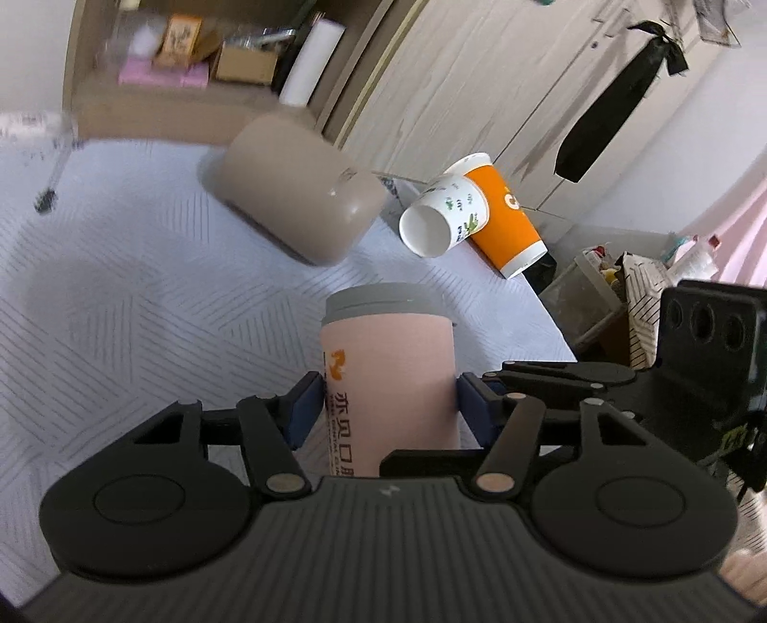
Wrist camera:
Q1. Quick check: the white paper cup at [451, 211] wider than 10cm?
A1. no

